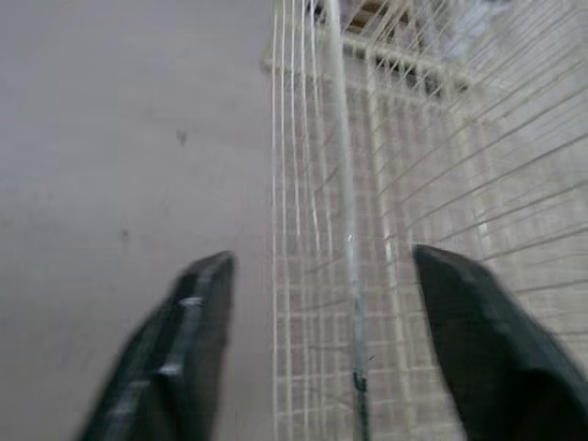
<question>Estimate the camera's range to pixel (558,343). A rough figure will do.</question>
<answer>Estimated at 65 mm.</answer>
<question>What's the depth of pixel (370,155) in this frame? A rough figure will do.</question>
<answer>The depth is 247 mm.</answer>
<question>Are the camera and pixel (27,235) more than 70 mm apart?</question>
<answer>yes</answer>
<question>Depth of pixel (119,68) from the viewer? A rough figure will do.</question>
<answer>Its depth is about 202 mm.</answer>
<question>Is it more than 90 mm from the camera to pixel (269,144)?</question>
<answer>yes</answer>
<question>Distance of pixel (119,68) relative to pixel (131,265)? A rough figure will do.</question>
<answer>It comes to 113 mm.</answer>
